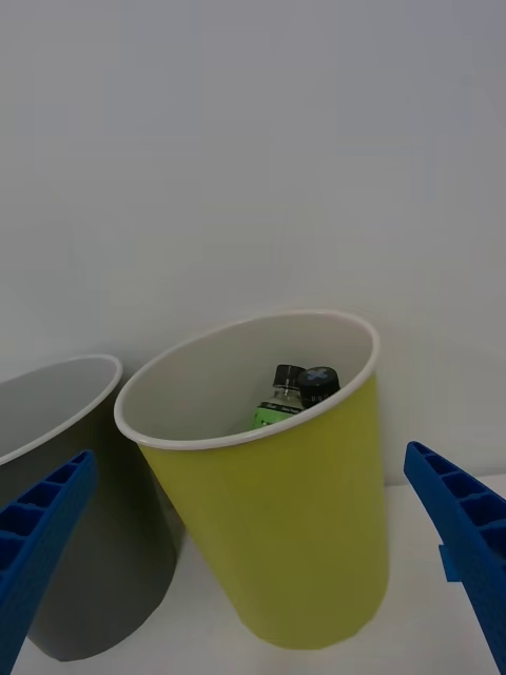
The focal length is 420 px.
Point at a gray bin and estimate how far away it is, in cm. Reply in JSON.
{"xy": [99, 548], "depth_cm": 35.1}
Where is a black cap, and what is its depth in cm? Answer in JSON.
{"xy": [319, 384], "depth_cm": 30.4}
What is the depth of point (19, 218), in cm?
40.8
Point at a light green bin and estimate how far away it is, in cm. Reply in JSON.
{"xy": [285, 526], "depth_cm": 26.9}
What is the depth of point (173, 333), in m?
0.437
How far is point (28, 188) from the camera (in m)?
0.396
